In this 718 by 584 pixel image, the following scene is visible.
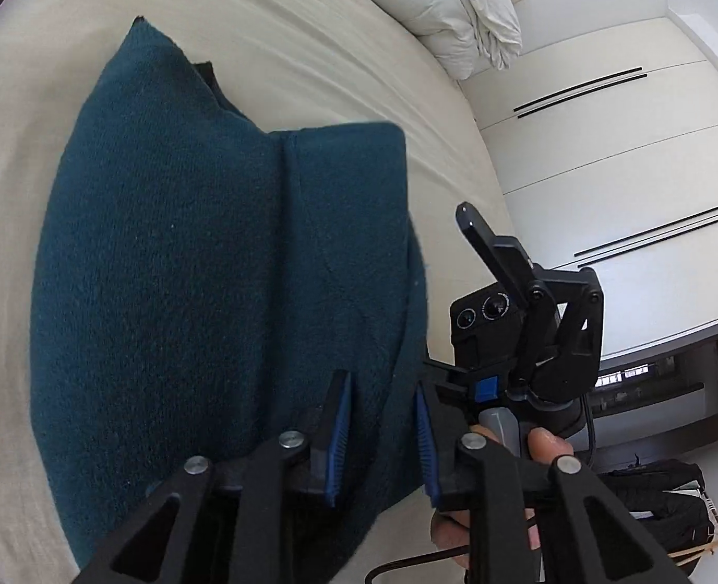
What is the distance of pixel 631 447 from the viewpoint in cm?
176.9

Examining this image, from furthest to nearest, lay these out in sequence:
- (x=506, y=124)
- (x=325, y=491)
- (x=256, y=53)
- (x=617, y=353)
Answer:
(x=506, y=124), (x=617, y=353), (x=256, y=53), (x=325, y=491)

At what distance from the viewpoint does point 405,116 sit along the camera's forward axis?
1.618 ft

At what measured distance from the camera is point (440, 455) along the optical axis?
7.2 cm

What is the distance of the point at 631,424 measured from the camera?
6.989ft

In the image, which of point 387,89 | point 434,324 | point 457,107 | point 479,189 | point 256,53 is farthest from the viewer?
point 457,107

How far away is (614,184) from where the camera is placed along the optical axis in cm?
122.5

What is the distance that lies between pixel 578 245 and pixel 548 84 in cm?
111.3

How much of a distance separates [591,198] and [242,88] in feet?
5.778

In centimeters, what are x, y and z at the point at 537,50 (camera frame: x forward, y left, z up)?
(149.5, -121.1, 171.2)

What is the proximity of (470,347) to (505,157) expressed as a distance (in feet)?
6.110

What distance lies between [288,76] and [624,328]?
1696 millimetres

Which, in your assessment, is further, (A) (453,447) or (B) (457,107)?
(B) (457,107)

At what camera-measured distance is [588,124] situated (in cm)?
131.4

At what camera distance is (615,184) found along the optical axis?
122.3cm

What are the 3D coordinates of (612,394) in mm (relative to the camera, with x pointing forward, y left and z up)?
(2610, -2823, -1156)

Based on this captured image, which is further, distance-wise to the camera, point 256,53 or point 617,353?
point 617,353

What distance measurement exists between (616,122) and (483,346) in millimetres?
1955

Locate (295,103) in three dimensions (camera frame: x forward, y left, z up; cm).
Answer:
(27.6, 6.7, 18.7)

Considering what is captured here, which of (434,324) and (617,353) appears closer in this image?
(434,324)

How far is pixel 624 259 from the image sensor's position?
119.1 centimetres

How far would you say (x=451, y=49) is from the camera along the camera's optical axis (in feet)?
2.823

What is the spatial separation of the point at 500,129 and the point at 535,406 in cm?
204.6
